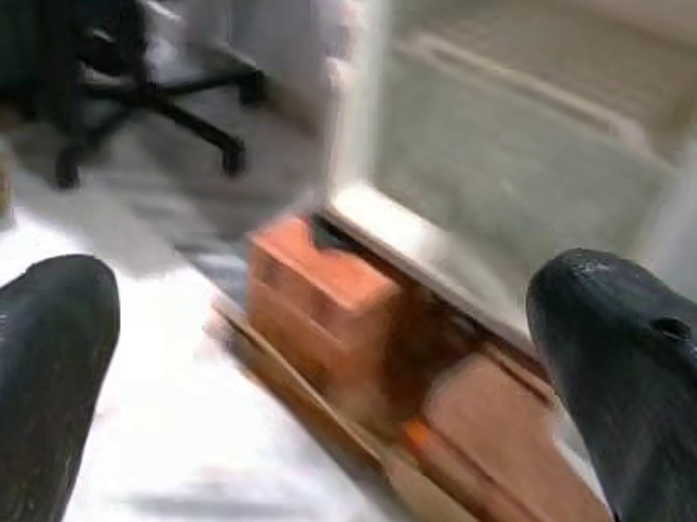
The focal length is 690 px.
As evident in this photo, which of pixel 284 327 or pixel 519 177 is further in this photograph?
pixel 284 327

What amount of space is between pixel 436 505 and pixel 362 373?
0.22 metres

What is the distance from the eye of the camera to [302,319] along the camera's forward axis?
0.93 meters

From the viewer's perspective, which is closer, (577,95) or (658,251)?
(658,251)

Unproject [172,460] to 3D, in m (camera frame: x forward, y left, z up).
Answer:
(0.884, 0.231, -0.260)

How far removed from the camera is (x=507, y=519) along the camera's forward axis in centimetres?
78.0

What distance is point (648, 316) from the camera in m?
0.08

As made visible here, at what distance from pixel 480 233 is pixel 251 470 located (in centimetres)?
42.7

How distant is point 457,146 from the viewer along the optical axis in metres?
0.88

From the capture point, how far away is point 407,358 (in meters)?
1.03

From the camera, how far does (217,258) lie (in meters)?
1.18

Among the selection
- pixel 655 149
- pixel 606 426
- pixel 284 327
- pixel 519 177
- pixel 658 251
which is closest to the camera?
pixel 606 426

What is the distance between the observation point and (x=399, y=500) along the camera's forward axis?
0.88 metres

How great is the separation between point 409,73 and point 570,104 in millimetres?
212

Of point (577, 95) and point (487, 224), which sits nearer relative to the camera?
point (577, 95)

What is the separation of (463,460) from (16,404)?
2.567ft

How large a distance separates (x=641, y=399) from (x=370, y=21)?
0.78 metres

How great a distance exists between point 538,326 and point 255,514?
814 mm

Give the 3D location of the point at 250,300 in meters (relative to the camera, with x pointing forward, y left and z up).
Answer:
(1.005, 0.146, -0.058)

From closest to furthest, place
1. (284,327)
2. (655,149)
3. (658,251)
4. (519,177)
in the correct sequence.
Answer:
(658,251) → (655,149) → (519,177) → (284,327)

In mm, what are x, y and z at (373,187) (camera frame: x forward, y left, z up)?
(967, -34, 103)

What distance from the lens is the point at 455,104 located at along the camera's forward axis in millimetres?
849

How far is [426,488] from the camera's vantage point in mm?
823
